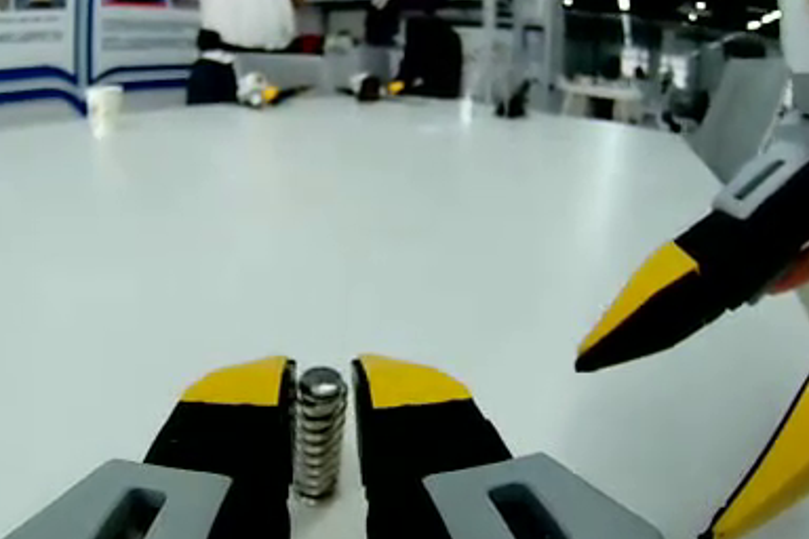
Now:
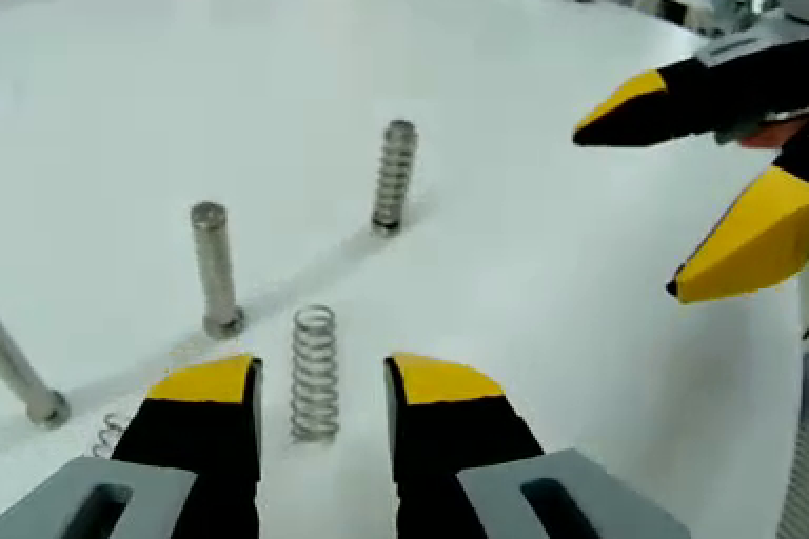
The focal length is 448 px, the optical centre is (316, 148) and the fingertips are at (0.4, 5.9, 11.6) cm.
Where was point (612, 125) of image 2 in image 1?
[629, 330]
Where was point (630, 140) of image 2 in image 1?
[652, 343]
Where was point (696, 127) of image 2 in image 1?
[731, 303]
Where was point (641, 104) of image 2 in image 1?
[666, 294]
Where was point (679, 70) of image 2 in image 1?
[704, 232]
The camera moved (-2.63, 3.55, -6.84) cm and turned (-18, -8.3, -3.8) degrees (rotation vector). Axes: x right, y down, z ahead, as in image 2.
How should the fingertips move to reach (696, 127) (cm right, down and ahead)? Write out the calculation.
Same point in image 1: (731, 303)
Lens distortion: too large to triangulate
Depth ≈ 14.7 cm
Right of the camera ≈ 17.1 cm
Down from the camera ≈ -0.9 cm
From the fingertips = (right, down, depth) - fingertips = (17.1, -0.9, 14.7) - (0.4, 5.9, 11.6) = (16.7, -6.8, 3.1) cm
Would the fingertips close on that exact spot? no
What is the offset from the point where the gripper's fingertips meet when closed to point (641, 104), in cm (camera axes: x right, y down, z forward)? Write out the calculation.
Same point in image 1: (666, 294)
Lens distortion: large, but it has little effect on this depth
Corrected for the turn = (666, 294) rotated by (18, 8.3, 3.8) degrees = (750, 184)
Disparity in x = 750 - 641 = 109 px
Pixels from centre = 750 - 316 = 434 px
Depth = (focal length * move right - pixels from centre * move ahead) / disparity = (448 * (-2.63) - 434 * (-6.84)) / 109 = (-1178.24 - (-2968.56)) / 109 = 1790.32 / 109 = 16.4 cm
Right of the camera ≈ 14.8 cm
Down from the camera ≈ -2.0 cm
From the fingertips = (right, down, depth) - fingertips = (14.8, -2.0, 16.4) - (0.4, 5.9, 11.6) = (14.4, -7.9, 4.8) cm
Would the fingertips close on that exact spot? no
